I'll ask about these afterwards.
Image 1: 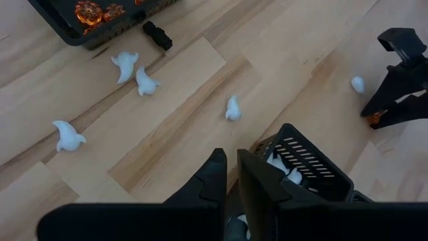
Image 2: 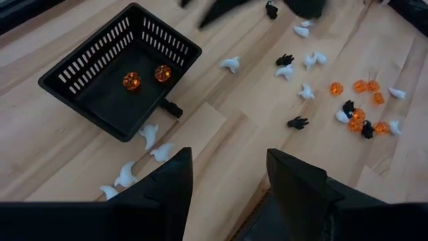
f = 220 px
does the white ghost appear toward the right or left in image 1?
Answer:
left
